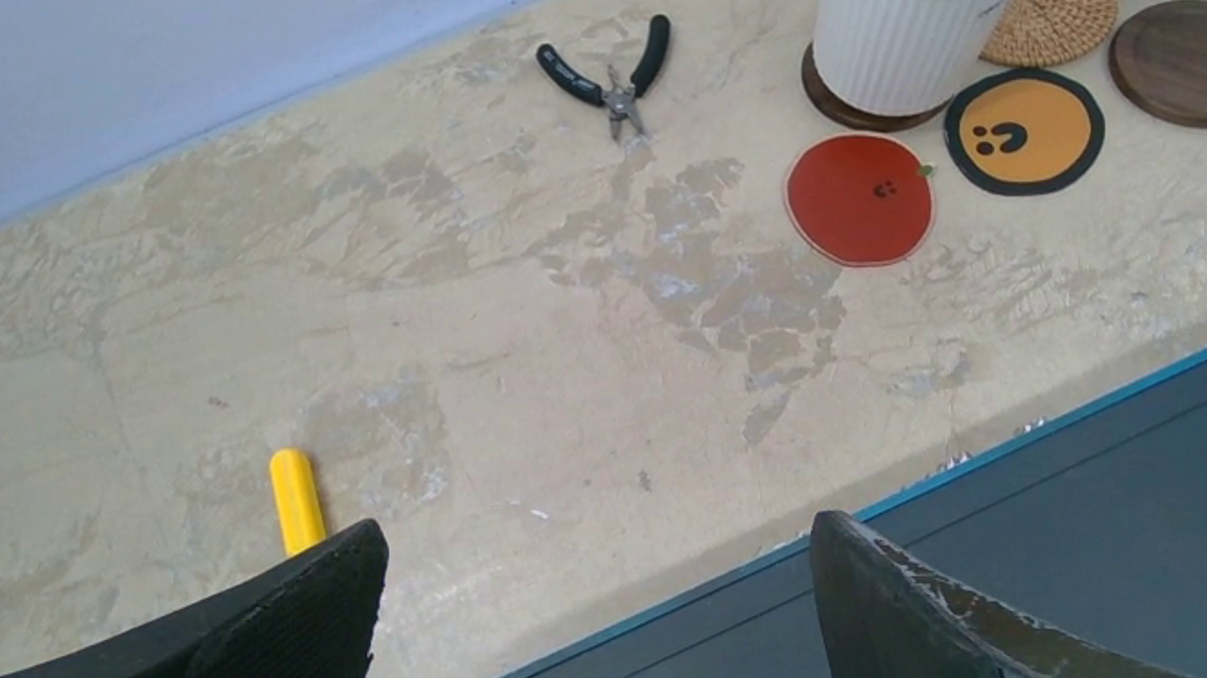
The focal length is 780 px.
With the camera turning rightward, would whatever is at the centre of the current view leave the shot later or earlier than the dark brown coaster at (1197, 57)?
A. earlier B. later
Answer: A.
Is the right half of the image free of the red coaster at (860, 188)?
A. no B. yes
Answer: A.
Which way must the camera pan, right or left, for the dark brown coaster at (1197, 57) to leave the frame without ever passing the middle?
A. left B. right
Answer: A.
